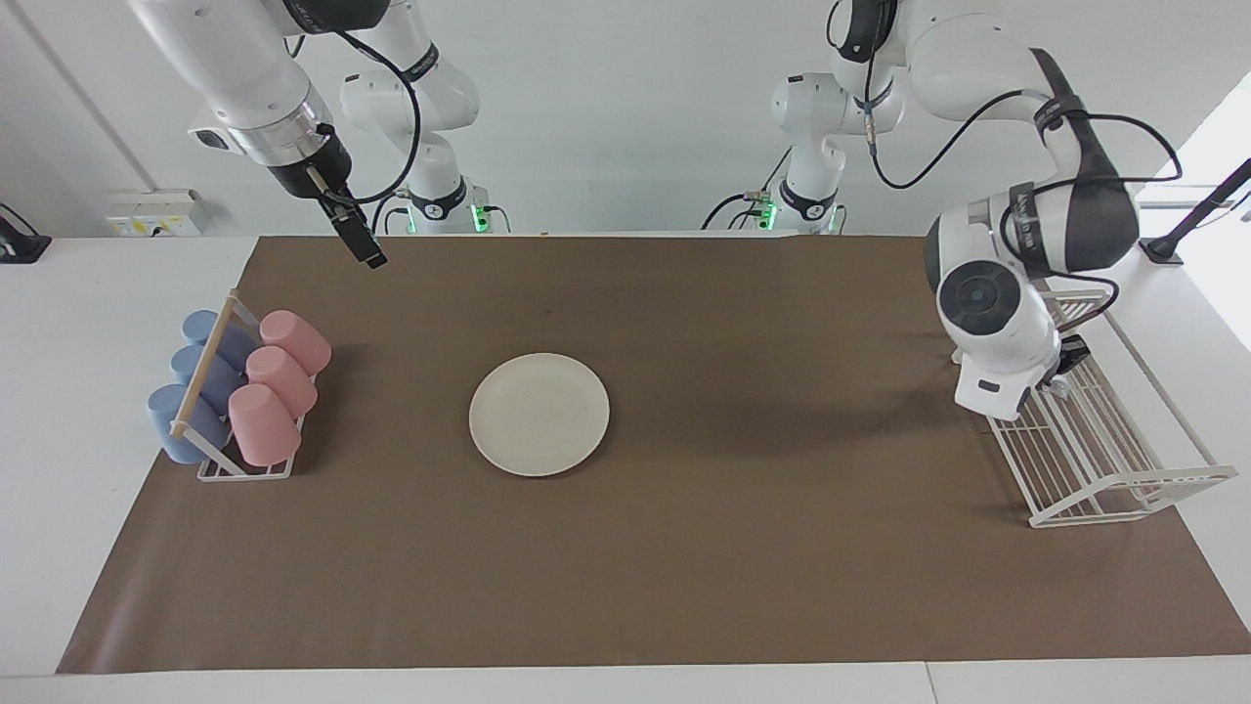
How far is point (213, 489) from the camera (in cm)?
91.1
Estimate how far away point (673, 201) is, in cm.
198.9
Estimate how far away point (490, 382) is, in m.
1.012
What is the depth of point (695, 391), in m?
1.032
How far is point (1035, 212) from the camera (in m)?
0.576
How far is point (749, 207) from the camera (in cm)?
144.5
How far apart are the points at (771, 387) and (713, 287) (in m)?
0.242
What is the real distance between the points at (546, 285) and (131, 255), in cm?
82.7
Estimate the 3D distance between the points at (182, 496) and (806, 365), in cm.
102.5
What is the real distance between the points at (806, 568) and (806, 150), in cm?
79.5
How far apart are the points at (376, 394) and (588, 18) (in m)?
1.075
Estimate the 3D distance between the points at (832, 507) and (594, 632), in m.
0.399
